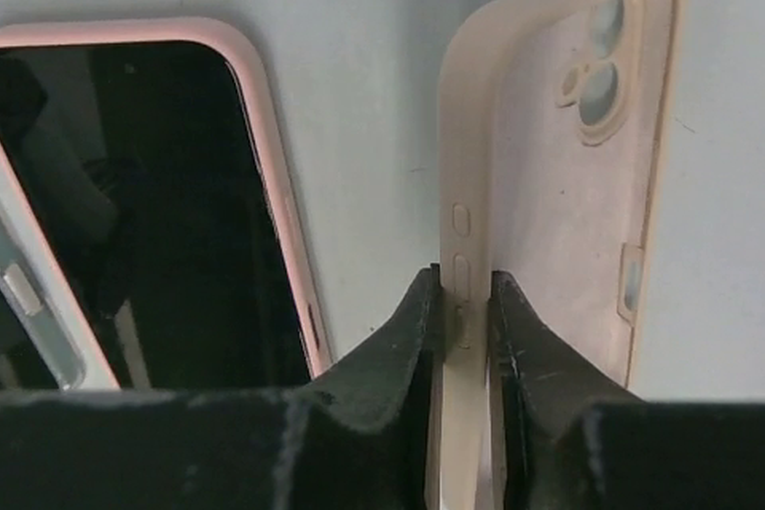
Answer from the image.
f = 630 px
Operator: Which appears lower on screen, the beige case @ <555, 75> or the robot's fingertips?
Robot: The robot's fingertips.
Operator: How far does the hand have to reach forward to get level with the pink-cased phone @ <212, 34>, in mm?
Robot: Approximately 47 mm.
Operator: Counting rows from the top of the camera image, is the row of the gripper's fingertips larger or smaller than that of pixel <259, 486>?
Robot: Smaller.
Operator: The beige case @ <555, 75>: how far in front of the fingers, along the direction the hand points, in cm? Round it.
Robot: Approximately 4 cm.
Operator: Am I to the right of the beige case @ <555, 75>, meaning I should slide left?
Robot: No.
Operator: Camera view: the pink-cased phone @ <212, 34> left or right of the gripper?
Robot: Left.
